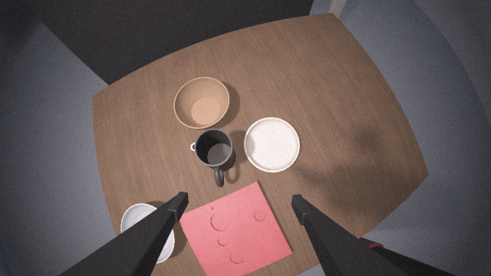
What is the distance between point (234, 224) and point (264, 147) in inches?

approx. 7.4 in

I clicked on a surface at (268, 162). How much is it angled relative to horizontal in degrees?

approx. 2 degrees

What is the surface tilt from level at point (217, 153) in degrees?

approx. 0 degrees

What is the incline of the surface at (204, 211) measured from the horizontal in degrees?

approx. 0 degrees

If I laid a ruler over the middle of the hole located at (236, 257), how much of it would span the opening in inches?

approx. 1.3 in

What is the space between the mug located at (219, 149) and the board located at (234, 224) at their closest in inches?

approx. 1.2 in

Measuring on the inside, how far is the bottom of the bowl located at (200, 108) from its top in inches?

approx. 2.1 in

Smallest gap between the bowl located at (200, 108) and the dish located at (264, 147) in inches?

approx. 2.4 in

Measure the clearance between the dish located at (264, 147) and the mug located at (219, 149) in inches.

approx. 0.9 in

